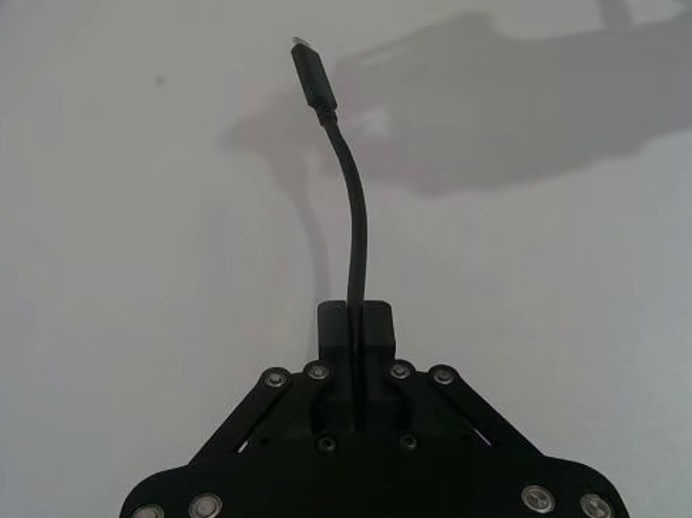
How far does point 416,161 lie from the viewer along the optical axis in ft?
0.880

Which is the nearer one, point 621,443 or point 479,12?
point 621,443

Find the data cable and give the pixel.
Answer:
(362, 241)

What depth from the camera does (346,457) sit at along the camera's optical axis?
4.39 inches

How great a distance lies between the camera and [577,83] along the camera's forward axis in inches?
11.14

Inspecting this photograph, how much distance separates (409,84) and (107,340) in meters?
0.197

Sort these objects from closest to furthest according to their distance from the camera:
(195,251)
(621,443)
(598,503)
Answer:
1. (598,503)
2. (621,443)
3. (195,251)

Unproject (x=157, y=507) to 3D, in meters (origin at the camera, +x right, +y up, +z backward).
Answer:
(-0.035, -0.046, -0.101)

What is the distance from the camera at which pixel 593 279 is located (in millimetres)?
218

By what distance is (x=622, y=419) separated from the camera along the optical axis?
0.610 feet

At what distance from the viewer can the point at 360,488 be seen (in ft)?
0.343

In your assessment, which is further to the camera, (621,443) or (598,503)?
(621,443)

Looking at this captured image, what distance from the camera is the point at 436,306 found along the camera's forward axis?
0.220m

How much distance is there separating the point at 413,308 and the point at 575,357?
0.062m

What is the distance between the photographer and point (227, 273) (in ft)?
0.795

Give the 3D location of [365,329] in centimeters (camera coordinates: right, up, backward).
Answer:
(0.5, -2.0, -16.2)

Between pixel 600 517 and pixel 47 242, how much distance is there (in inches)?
10.15

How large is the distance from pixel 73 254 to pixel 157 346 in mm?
71
